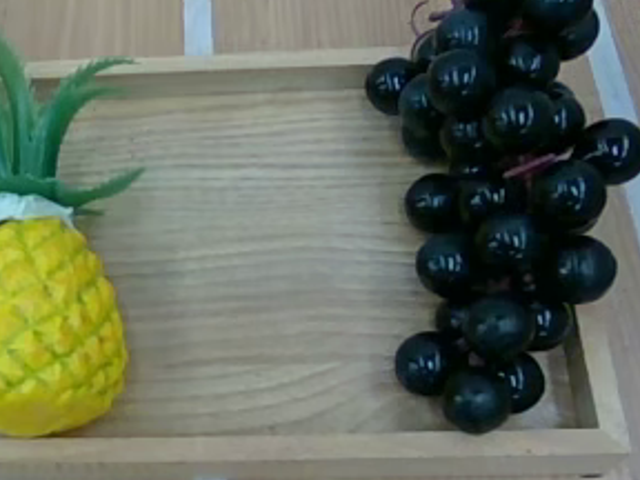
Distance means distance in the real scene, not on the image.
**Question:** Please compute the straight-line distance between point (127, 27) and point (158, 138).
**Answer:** 67 millimetres

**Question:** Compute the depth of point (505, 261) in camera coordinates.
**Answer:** 278 millimetres

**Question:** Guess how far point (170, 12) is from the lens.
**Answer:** 378 millimetres

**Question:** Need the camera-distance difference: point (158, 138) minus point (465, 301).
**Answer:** 47 millimetres

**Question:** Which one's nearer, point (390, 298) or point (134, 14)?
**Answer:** Point (390, 298)

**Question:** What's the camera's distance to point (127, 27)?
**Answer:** 373 millimetres

